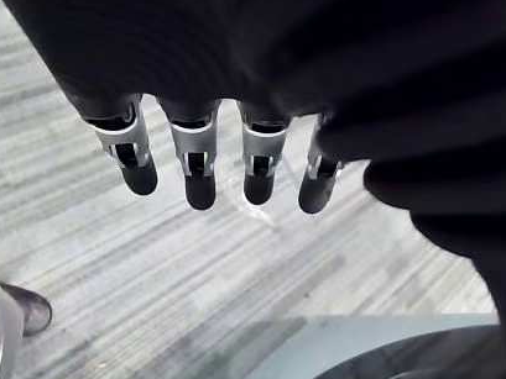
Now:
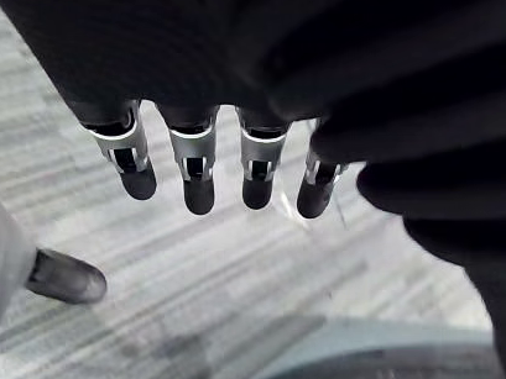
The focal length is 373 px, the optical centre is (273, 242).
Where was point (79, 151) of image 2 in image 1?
[9, 165]
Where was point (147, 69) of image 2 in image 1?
on the gripper
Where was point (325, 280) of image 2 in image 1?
[301, 280]
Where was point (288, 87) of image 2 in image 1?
on the gripper
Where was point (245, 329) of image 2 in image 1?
[217, 341]
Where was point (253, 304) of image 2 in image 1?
[223, 313]
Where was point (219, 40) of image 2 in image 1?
on the gripper
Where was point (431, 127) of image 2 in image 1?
on the gripper
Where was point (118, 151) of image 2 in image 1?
on the gripper
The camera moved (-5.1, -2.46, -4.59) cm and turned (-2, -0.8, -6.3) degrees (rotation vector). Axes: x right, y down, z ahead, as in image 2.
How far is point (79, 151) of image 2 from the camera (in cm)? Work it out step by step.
Match in image 1: (9, 165)
Lens distortion: small
Corrected for the turn = (9, 165) rotated by (2, 0.8, 6.3) degrees = (25, 124)
Disparity in x = 25 − 79 = -54 px
Pixels from centre = 25 − 273 = -248 px
Depth = (focal length × move right − pixels from centre × move ahead) ÷ disparity = (373 × (-5.1) − (-248) × (-4.59)) ÷ (-54) = (-1902.3 − 1138.32) ÷ (-54) = -3040.62 ÷ (-54) = 56.3 cm
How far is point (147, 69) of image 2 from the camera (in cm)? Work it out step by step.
Match in image 1: it moves with the camera, so can't triangulate
Estimated depth ≈ 8.5 cm
